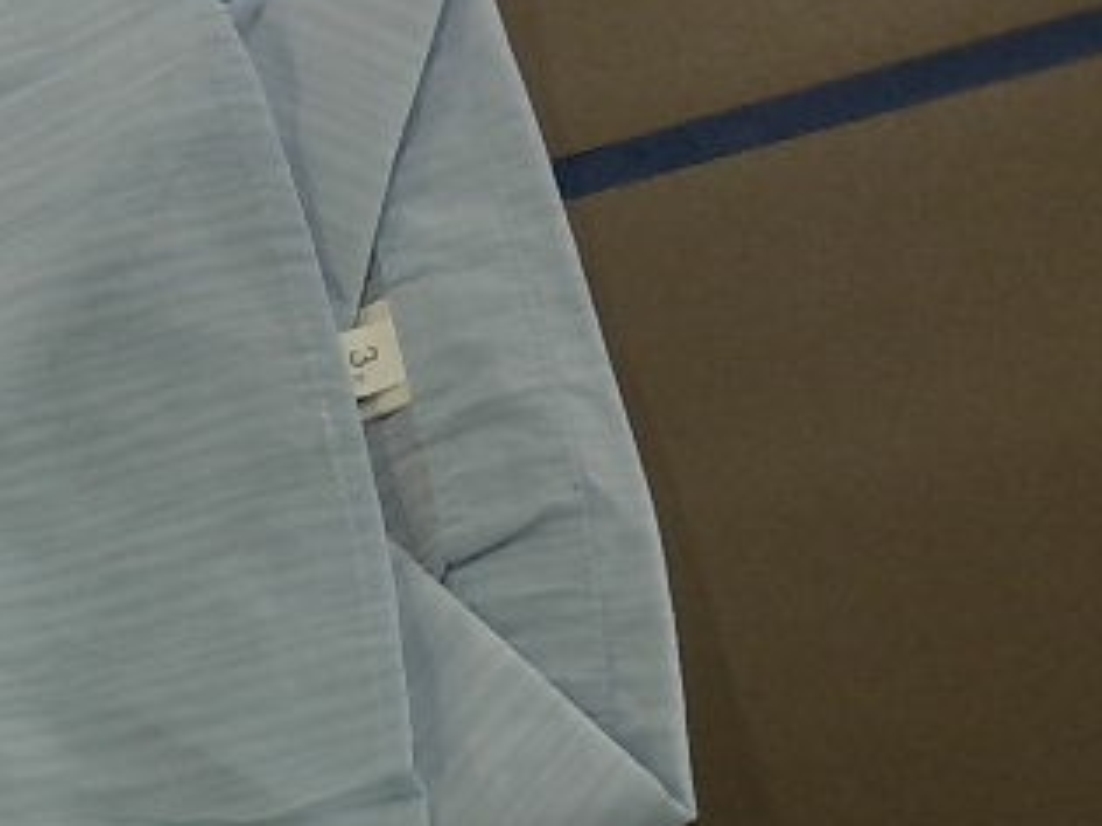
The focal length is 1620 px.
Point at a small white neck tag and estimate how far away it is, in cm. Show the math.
Position in the image: (372, 344)
Opposite edges: (363, 309), (386, 411)
Apparent span = sqrt((386 - 363)^2 + (411 - 309)^2) = 105 px
Actual span ≈ 2.3 cm
Depth = focal length * actual span / apparent span = 1620 * 2.3 / 105 = 35.5 cm
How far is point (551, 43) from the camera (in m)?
0.347
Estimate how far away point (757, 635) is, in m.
0.309
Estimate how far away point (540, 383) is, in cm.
32.8
